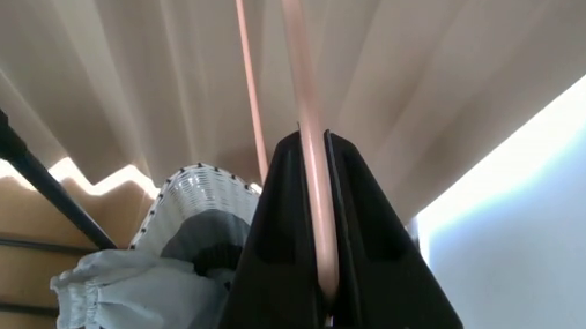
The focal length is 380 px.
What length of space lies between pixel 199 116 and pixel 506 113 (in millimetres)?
617

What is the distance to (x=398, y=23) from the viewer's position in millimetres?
618

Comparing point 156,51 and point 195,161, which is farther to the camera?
point 195,161

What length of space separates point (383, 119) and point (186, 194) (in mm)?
455

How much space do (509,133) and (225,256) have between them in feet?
2.311

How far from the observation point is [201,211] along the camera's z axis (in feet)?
2.706

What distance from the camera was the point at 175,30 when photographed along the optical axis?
61.8 cm

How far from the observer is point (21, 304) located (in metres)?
0.901

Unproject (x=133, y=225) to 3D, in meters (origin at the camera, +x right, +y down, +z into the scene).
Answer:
(-0.432, 0.166, 1.015)

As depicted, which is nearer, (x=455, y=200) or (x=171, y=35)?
(x=171, y=35)

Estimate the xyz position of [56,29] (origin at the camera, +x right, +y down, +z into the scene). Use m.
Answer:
(-0.379, -0.216, 0.591)

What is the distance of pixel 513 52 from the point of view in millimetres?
609

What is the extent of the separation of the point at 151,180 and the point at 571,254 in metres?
0.980

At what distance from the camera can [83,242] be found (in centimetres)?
98.3

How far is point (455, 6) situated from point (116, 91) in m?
0.651

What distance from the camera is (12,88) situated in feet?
2.452

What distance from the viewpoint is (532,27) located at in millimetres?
564

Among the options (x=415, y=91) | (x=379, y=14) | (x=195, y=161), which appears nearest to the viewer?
(x=379, y=14)

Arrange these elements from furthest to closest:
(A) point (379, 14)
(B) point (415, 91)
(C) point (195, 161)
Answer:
(C) point (195, 161), (B) point (415, 91), (A) point (379, 14)

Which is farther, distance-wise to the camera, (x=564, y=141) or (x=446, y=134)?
(x=446, y=134)

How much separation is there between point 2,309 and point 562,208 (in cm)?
121.0

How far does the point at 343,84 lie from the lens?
756 millimetres

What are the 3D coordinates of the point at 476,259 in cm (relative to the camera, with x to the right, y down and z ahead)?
(40.6, 21.0, 83.9)
